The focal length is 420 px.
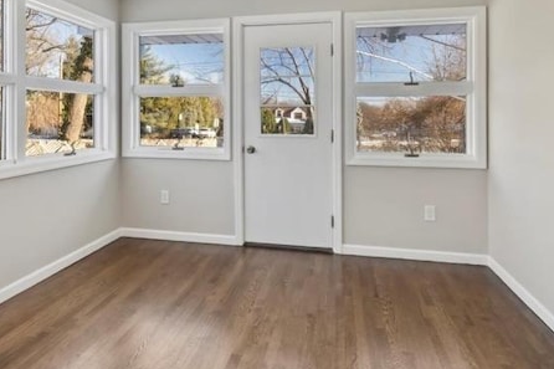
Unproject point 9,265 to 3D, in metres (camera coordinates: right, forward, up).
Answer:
(-1.76, 2.78, -0.53)

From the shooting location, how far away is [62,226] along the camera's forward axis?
10.8 feet

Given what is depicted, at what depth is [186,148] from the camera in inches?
155

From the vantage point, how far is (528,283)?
2719mm

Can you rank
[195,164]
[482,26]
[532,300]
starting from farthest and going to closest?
[195,164], [482,26], [532,300]

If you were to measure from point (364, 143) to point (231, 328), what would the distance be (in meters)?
1.96

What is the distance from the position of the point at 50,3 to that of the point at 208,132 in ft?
5.21

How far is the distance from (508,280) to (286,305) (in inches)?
63.6

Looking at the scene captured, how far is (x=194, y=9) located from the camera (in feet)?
12.3

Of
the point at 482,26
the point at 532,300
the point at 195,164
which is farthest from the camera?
the point at 195,164

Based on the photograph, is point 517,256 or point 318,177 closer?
point 517,256

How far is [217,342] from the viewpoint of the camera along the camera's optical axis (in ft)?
7.45

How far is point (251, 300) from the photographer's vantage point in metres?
2.79

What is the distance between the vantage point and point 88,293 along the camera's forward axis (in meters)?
2.86

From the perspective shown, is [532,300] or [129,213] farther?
[129,213]

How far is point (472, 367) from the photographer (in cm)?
205

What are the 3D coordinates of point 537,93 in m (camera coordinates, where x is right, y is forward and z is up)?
(1.58, 2.53, 0.55)

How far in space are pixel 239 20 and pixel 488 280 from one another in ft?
9.55

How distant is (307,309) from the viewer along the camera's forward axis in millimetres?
2652

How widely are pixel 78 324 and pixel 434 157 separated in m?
2.83

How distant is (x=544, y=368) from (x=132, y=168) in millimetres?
3489

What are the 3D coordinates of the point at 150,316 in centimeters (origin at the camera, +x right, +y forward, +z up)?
(-76, 255, -78)

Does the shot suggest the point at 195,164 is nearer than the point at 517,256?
No
